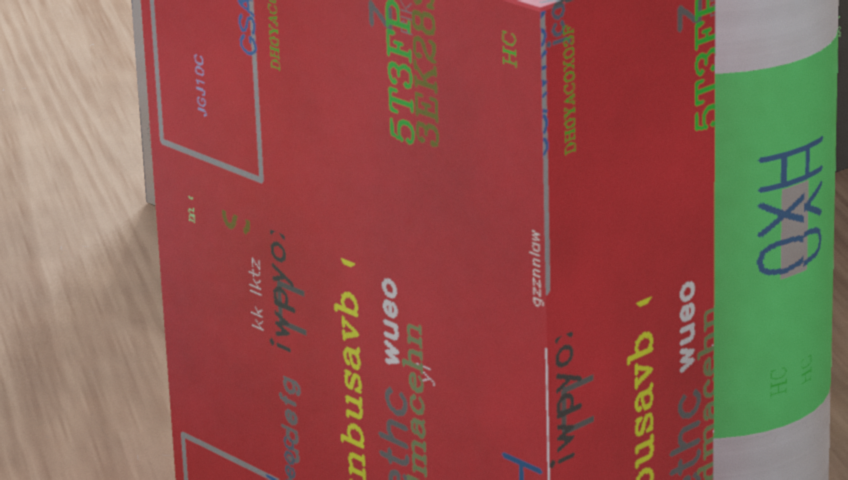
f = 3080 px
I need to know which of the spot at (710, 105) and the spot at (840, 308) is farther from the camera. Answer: the spot at (840, 308)
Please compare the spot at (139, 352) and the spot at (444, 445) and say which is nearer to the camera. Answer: the spot at (444, 445)
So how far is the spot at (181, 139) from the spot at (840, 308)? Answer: 29.2 cm
